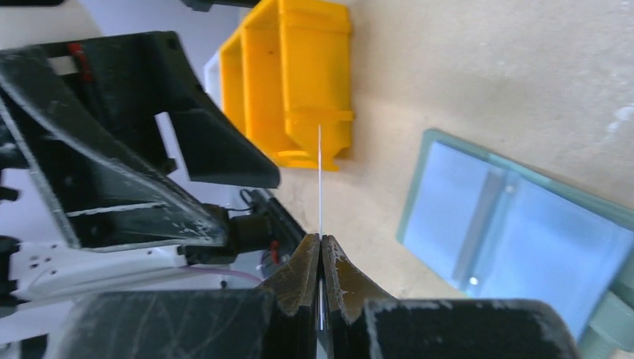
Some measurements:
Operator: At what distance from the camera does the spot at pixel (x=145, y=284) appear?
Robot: Roughly 484mm.
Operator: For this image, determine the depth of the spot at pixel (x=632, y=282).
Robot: Roughly 157mm from the viewpoint.
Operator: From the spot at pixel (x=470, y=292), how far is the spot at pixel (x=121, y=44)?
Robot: 276mm
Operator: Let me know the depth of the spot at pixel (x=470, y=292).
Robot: Around 235mm.
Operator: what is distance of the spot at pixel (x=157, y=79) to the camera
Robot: The camera is 217mm from the spot at pixel (x=157, y=79).
